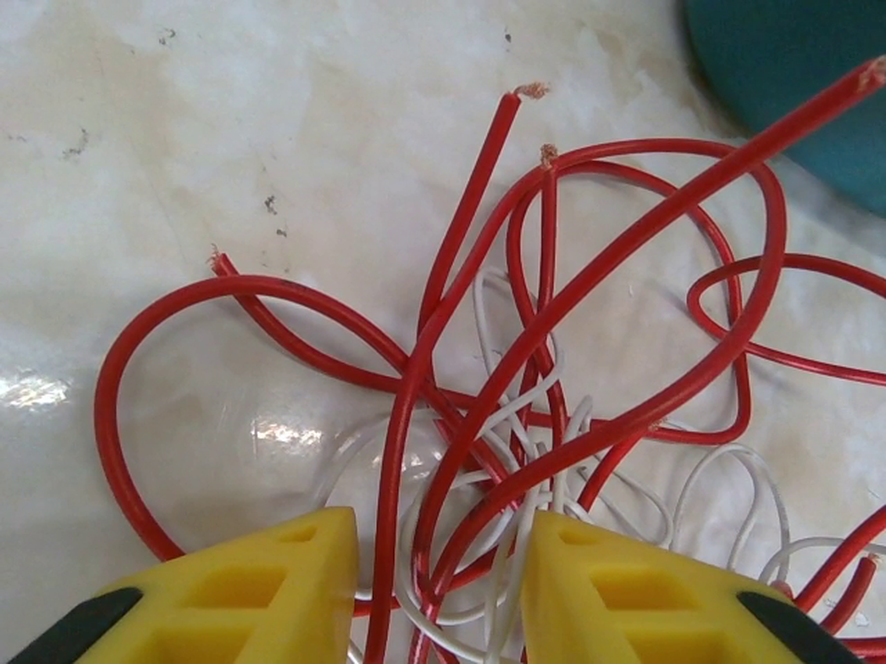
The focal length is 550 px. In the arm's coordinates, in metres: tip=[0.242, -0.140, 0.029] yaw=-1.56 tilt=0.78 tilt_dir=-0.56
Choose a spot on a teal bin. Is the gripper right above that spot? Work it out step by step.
Teal bin: pixel (767, 54)
Spot straight below the gripper: (427, 531)
Error right in the picture ≈ 0.095 m
Error up in the picture ≈ 0.119 m
Picture right, in the arm's axes = (cos(yaw), sin(yaw)) = (cos(-1.56), sin(-1.56)) = (0.011, -1.000)
Picture up, in the arm's axes = (-sin(yaw), cos(yaw)) = (1.000, 0.011)
Move = error right · picture right + error up · picture up = 0.095 · (0.011, -1.000) + 0.119 · (1.000, 0.011) = (0.120, -0.094) m
New position = tip + move = (0.242, -0.140) + (0.120, -0.094) = (0.362, -0.234) m
Length of the move = √(0.120² + (-0.094)²) = 0.152 m
Lined up (within 0.02 m)? 0.152 ≥ 0.02, so no
